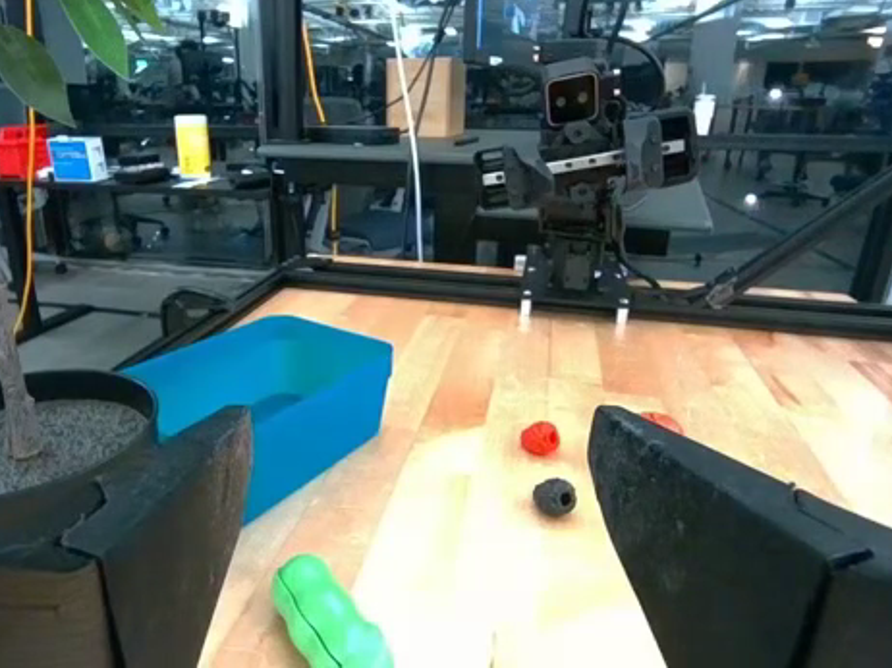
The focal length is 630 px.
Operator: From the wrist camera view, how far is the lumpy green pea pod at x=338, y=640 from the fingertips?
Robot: approximately 188 mm
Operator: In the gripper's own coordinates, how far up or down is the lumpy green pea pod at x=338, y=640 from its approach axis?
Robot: 156 mm down
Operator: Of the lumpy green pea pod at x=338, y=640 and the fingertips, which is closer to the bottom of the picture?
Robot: the lumpy green pea pod at x=338, y=640
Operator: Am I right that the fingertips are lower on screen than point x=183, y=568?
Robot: no
